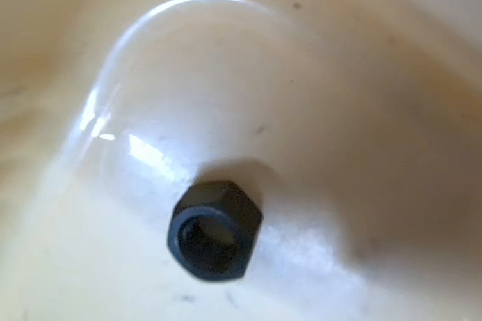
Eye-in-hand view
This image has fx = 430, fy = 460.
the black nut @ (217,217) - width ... 2.0 centimetres
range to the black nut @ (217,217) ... 9.7 centimetres
